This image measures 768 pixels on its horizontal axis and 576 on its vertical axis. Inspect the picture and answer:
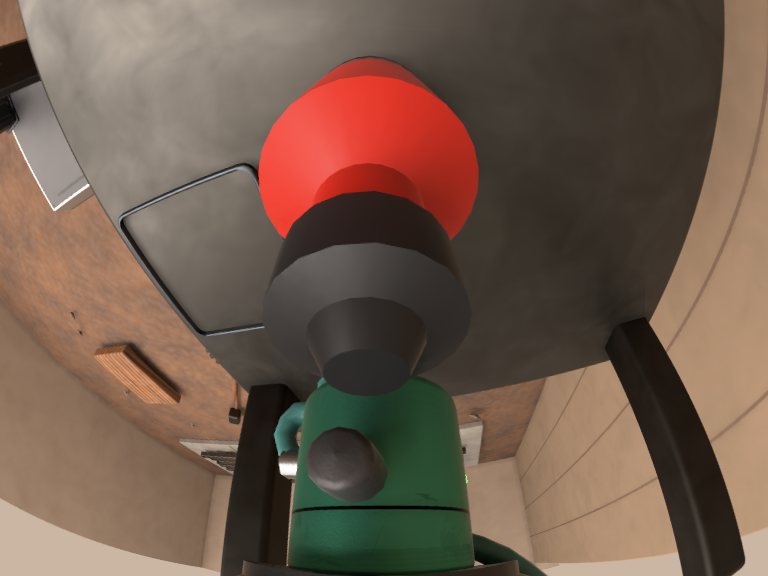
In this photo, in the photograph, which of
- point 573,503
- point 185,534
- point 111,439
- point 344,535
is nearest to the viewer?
point 344,535

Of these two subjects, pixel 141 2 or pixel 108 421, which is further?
pixel 108 421

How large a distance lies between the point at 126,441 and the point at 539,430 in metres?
3.814

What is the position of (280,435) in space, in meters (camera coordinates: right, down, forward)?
(-0.028, 0.040, 0.081)

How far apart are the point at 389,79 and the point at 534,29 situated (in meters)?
0.137

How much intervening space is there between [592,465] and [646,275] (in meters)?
1.571

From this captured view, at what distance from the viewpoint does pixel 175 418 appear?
234.3 centimetres

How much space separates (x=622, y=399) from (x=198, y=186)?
1435 millimetres

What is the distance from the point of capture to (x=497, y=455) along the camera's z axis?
304.9cm

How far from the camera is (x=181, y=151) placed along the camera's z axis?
16.9cm

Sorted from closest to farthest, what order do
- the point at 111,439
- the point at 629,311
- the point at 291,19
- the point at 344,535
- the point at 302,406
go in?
the point at 344,535
the point at 302,406
the point at 291,19
the point at 629,311
the point at 111,439

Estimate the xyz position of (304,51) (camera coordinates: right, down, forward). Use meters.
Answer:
(-0.041, -0.123, 0.138)

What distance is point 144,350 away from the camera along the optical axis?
1668 mm

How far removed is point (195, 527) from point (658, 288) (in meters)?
4.669

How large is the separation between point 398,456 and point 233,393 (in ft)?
7.230

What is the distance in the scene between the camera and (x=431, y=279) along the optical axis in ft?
0.139

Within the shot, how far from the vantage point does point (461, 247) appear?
0.229 m

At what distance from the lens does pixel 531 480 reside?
2.457 meters

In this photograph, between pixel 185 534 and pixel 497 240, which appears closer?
pixel 497 240

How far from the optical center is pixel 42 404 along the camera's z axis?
5.097 ft

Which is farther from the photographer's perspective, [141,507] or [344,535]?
[141,507]

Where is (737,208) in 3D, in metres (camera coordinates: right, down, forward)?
(0.753, -0.169, 0.401)

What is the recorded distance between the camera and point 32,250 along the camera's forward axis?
109.7cm
